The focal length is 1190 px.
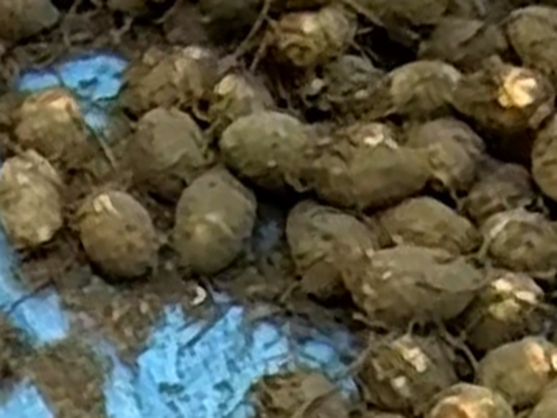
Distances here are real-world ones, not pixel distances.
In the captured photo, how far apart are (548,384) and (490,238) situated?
3.04 inches

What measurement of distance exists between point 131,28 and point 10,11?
2.59 inches

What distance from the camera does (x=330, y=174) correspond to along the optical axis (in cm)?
55.3

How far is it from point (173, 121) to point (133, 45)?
0.093m

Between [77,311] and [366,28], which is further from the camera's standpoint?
[366,28]

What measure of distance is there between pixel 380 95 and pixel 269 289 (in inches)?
4.42

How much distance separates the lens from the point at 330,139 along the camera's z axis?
570mm

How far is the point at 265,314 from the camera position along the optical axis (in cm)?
56.2

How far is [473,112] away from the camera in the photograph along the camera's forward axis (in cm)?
57.6

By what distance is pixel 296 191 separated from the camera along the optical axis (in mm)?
561

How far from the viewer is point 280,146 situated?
555mm

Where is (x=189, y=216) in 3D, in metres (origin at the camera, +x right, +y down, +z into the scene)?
(-0.042, 0.004, 0.556)

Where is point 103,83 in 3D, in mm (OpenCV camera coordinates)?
(-95, -68, 644)

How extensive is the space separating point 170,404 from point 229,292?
0.066m

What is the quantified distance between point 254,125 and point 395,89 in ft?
0.274

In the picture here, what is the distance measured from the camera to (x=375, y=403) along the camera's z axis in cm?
50.7

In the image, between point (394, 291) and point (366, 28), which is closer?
point (394, 291)

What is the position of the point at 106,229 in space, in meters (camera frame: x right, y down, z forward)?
(-0.080, 0.009, 0.551)

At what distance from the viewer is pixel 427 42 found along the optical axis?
0.634 metres

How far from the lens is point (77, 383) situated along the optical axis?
53.1cm
